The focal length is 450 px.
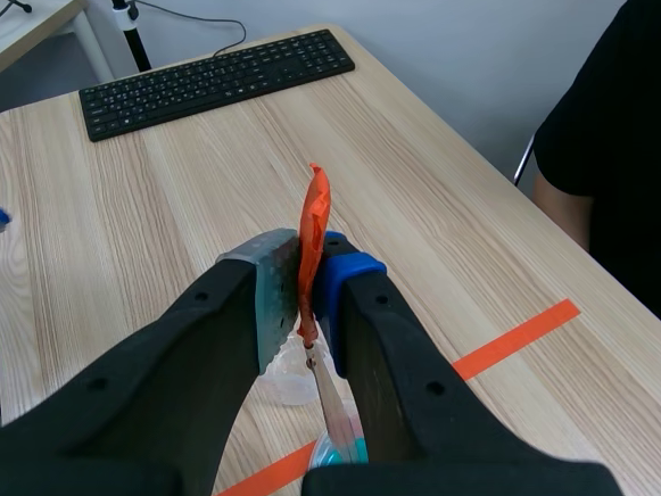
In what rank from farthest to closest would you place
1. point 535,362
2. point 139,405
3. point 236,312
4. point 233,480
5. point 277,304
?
point 535,362 → point 233,480 → point 277,304 → point 236,312 → point 139,405

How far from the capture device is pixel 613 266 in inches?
22.71

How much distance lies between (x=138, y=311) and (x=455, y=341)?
332 millimetres

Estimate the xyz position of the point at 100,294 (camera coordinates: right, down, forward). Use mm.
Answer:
(-251, 50, 494)

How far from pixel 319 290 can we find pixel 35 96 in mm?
1199

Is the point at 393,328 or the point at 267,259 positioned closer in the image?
the point at 393,328

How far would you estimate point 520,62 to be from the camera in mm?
791

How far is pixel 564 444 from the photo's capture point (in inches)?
14.96

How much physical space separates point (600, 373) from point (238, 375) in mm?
430

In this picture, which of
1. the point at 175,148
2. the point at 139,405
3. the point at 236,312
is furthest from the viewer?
the point at 175,148

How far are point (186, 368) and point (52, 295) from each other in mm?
504

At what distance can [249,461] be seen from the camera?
38.6cm

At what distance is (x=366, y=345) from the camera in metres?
0.09

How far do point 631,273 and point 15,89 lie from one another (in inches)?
49.11

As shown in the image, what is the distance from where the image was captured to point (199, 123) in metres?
0.66

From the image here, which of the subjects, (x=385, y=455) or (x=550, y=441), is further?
(x=550, y=441)

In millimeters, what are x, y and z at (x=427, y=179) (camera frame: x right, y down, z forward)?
(127, -90, 577)

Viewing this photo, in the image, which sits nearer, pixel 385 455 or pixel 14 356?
pixel 385 455

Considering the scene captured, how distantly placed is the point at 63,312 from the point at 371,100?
0.50 m

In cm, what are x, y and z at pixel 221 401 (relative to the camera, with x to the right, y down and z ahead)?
(-2.2, 3.1, 9.2)

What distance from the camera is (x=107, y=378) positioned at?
6.6 centimetres

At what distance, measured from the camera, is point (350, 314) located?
0.317 ft

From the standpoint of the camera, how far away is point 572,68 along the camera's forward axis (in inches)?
30.71
